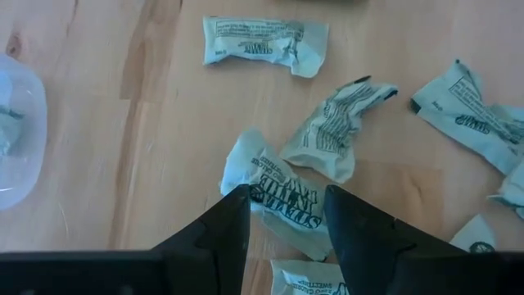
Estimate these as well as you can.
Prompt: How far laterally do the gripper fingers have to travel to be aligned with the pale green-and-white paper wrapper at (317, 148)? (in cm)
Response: Right 1.3cm.

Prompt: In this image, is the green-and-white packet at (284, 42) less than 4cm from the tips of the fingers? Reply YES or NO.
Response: NO.

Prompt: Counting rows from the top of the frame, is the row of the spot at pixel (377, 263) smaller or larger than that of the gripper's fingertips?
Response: Larger.

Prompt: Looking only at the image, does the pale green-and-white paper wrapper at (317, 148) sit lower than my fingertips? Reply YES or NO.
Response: NO.

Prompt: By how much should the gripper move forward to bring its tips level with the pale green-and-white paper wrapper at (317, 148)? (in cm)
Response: Roughly 1.3cm.

